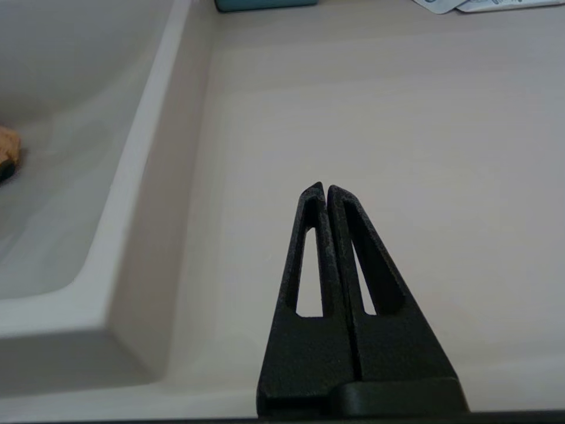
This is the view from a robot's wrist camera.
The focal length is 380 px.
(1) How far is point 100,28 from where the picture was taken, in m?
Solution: Estimated at 0.370 metres.
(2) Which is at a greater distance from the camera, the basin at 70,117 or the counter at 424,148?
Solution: The farther one is the basin.
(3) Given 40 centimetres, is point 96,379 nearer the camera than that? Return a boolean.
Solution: true
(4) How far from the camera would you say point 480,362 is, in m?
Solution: 0.176 metres.
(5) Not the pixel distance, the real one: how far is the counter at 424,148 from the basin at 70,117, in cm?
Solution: I get 35.1 centimetres.
